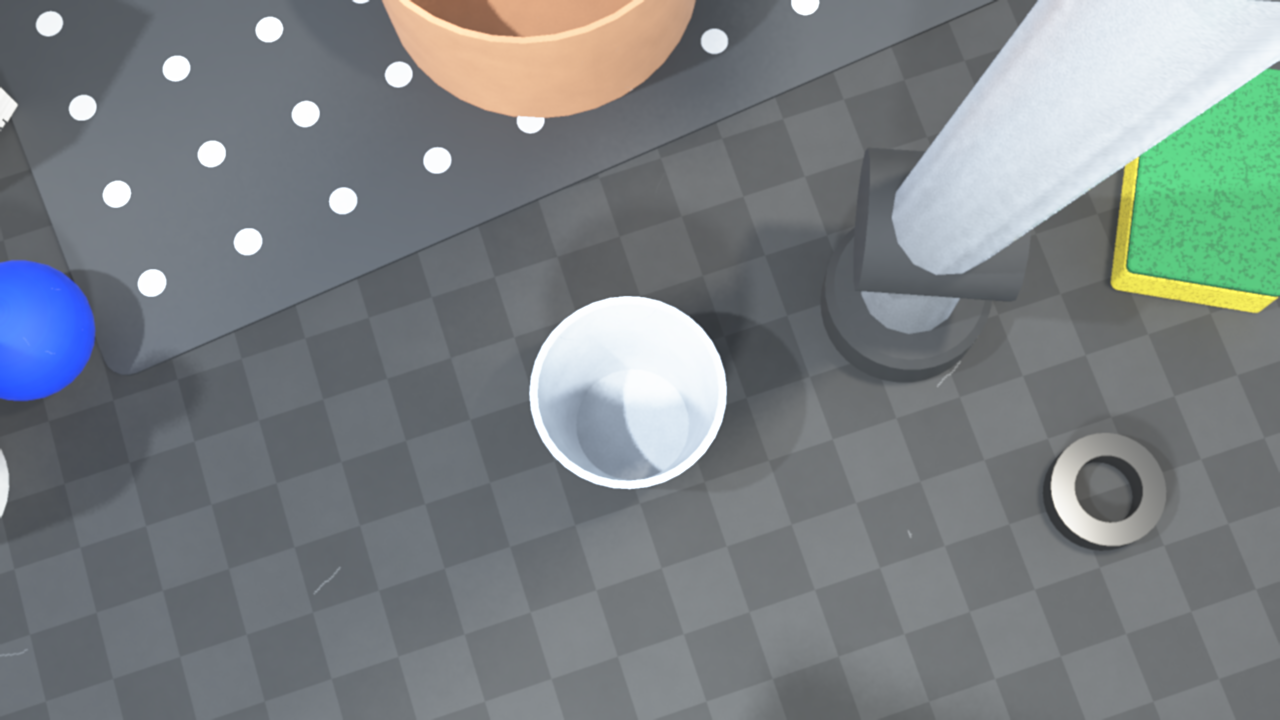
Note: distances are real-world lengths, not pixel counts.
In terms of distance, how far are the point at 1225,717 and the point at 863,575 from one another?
178 millimetres

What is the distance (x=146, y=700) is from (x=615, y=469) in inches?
9.70

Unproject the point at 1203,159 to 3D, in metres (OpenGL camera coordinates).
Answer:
(0.271, 0.097, -0.794)

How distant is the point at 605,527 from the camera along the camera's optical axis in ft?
2.600

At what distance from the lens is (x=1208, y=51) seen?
0.305m

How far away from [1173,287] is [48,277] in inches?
21.04

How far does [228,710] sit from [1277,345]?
53.5cm

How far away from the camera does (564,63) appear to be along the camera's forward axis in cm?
77.5

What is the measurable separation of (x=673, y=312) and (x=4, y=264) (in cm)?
31.5

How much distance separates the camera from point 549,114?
0.837 metres

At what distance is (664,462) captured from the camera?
0.795m

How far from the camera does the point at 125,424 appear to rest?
0.810 metres

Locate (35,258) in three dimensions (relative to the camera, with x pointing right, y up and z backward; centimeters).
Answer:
(-30.5, 5.1, -83.2)

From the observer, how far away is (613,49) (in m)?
0.781

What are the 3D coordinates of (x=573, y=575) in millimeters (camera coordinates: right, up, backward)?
(-32, -103, -787)

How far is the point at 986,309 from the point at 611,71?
0.214 meters

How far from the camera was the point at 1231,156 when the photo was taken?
0.794 m

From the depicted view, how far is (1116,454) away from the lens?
0.776 metres
